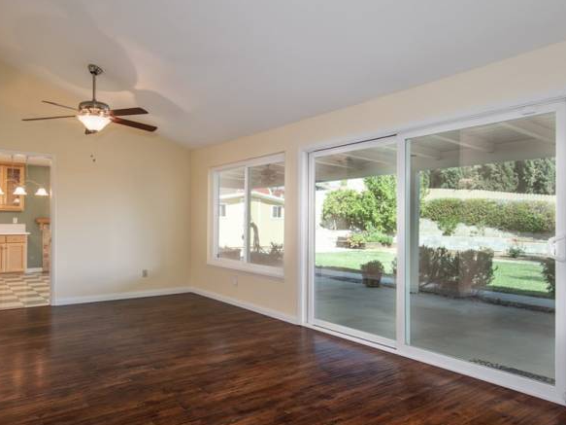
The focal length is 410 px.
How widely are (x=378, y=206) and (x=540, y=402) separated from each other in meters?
2.15

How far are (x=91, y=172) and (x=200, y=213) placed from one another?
73.8 inches

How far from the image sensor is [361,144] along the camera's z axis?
4491 millimetres

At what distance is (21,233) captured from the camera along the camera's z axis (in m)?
8.79

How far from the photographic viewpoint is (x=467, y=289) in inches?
141

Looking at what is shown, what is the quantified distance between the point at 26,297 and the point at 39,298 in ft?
0.82

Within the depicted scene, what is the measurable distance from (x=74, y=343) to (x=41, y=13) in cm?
332

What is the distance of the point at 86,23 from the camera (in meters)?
3.89

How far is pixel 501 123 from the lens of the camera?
3.38m

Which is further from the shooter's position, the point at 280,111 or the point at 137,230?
the point at 137,230

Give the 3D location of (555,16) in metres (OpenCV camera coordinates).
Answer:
(1.73, -1.25, 2.77)

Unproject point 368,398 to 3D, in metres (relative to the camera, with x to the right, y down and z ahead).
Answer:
(0.60, 1.32, 2.90)

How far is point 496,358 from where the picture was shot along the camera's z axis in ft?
11.0

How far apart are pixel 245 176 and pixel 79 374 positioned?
3.73 m

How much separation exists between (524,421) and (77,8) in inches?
189

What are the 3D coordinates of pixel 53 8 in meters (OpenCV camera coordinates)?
(-2.18, -1.94, 3.78)

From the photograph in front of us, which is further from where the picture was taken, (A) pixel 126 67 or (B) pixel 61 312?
(B) pixel 61 312

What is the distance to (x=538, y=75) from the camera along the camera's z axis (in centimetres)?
311

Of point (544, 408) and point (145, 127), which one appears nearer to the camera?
point (544, 408)

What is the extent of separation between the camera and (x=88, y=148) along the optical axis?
6.15m

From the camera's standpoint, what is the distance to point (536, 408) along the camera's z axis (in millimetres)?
2830

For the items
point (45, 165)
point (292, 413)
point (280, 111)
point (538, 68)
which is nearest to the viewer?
point (292, 413)

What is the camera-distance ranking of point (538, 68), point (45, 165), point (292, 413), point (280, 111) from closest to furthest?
point (292, 413) < point (538, 68) < point (280, 111) < point (45, 165)
